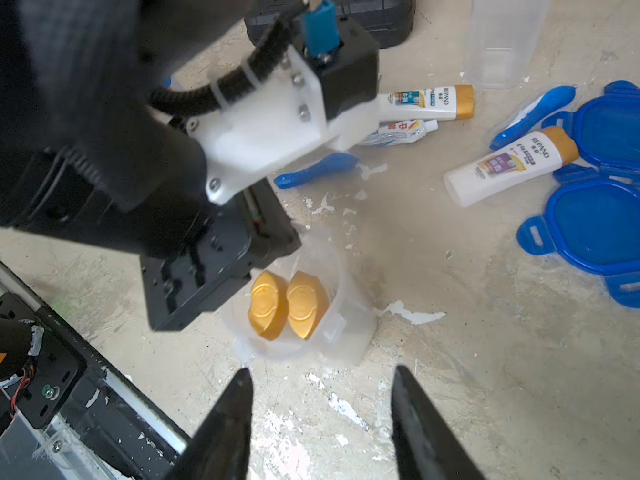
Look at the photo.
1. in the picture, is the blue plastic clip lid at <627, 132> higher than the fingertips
Yes.
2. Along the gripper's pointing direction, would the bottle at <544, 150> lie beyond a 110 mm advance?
Yes.
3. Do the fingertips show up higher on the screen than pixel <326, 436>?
Yes.
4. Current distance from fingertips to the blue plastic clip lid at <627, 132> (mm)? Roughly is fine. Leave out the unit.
388
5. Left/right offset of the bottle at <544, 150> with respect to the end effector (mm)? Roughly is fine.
216 to the right
